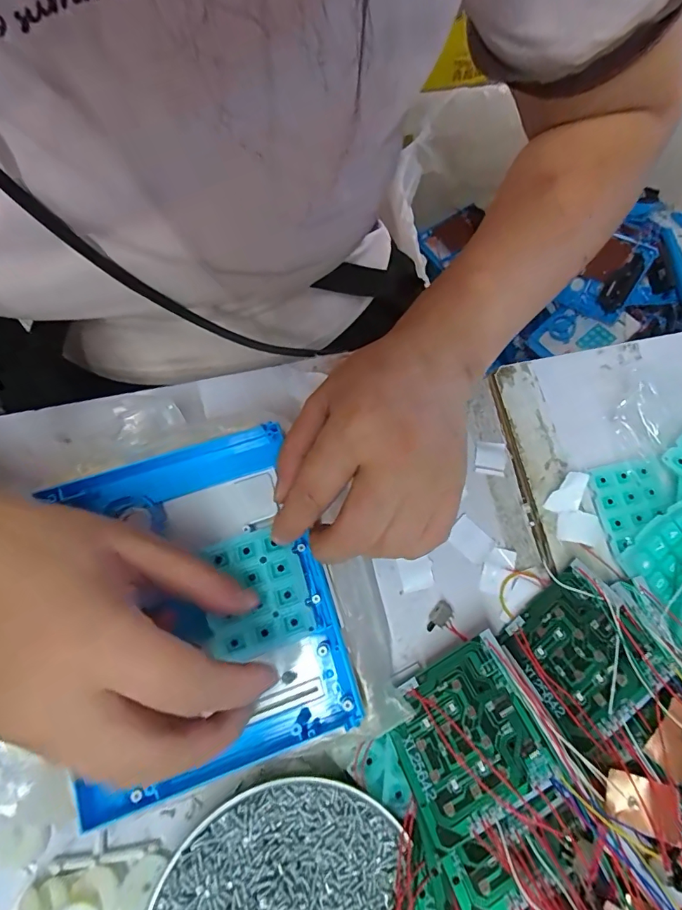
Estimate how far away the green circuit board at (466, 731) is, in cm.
22.7
